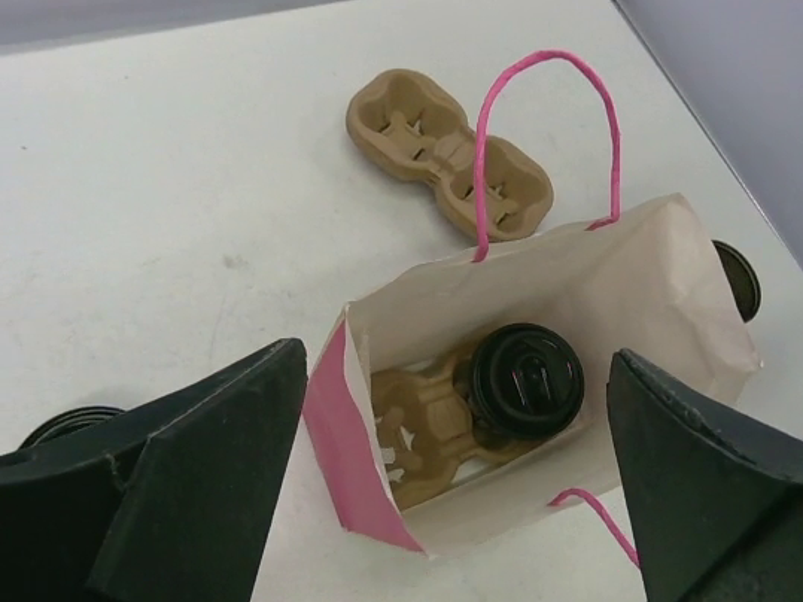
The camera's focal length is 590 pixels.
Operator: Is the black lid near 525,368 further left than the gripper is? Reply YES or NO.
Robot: NO.
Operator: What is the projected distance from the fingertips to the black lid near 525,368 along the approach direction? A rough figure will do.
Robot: 15 centimetres.
